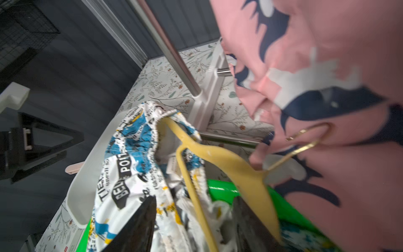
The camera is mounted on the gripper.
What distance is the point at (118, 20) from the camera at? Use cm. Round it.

About 59 centimetres

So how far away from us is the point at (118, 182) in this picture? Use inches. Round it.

About 7 inches

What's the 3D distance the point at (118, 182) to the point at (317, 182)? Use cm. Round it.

About 20 centimetres

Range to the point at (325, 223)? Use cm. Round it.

About 8 centimetres

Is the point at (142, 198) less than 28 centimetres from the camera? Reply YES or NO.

YES

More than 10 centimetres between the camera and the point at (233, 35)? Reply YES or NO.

YES

